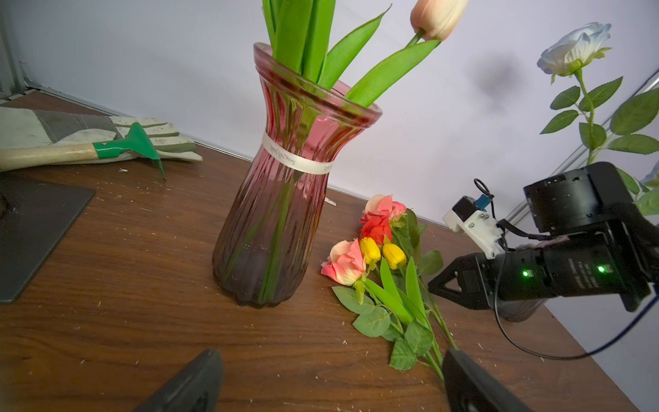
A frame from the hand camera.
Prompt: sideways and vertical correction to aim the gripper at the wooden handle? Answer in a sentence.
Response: To line the gripper up with the wooden handle, it should move 31.4 centimetres left and 3.4 centimetres up.

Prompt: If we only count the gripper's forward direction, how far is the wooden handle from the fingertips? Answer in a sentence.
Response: Moving straight along its axis, the tool tip reaches the level of the wooden handle after 20.8 centimetres.

